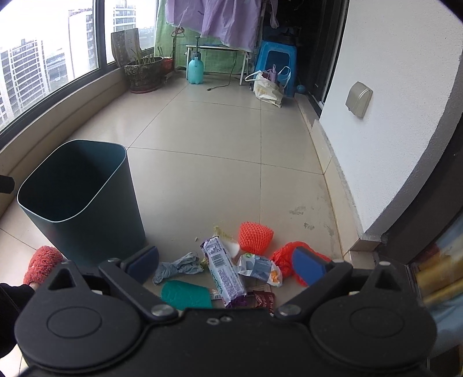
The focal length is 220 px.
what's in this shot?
A wrist-style view of a tiled balcony-like space with crumpled cloth items on the floor, a dark open container on the left, and a plant, a blue stool and windows at the back.
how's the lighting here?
Bright daylight from the windows.
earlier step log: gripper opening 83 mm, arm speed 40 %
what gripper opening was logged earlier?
The logged gripper opening was 83 mm.
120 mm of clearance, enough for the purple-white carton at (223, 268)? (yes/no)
Yes
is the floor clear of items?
No, several crumpled cloth items are lying on it.
